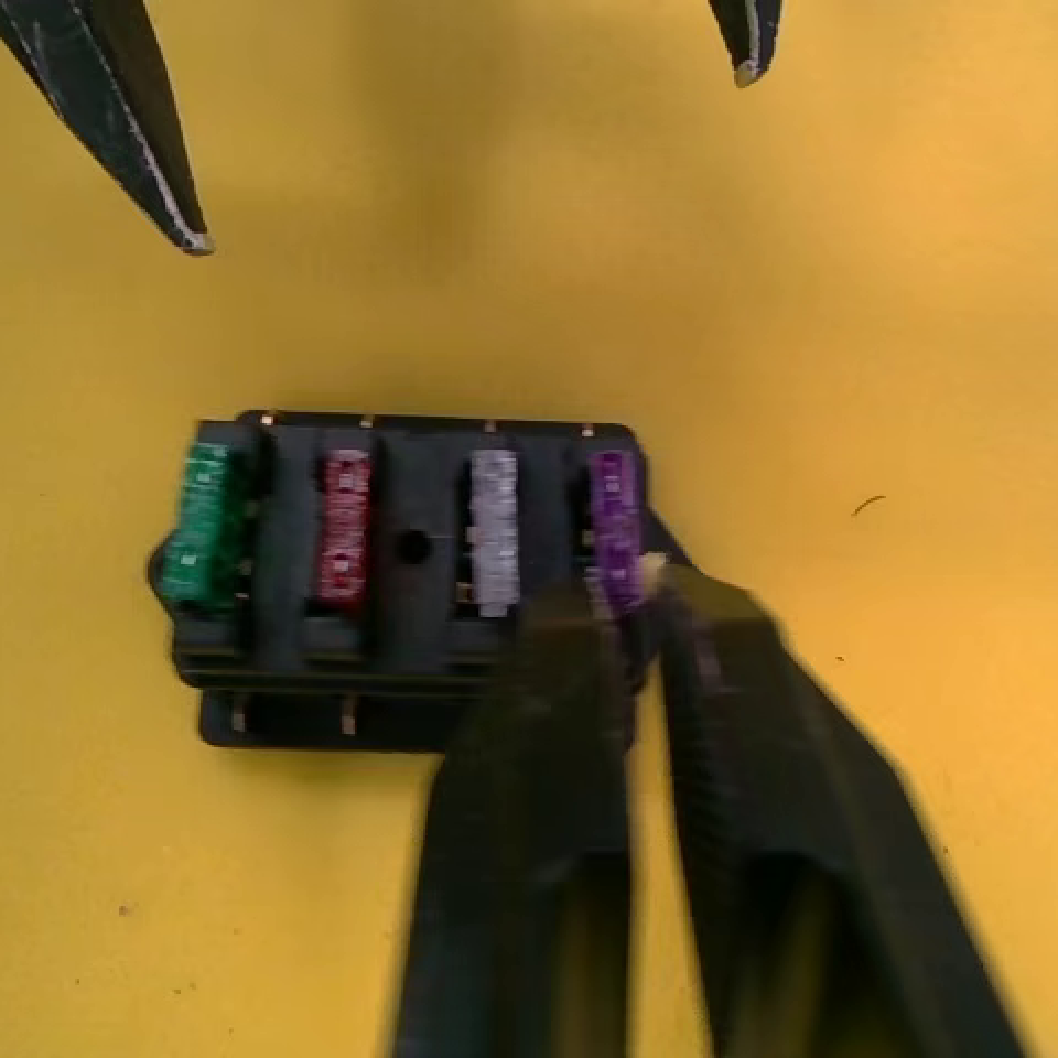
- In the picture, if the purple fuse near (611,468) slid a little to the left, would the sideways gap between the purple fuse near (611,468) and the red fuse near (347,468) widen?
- No.
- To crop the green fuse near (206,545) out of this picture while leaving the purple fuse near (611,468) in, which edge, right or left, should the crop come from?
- Left.
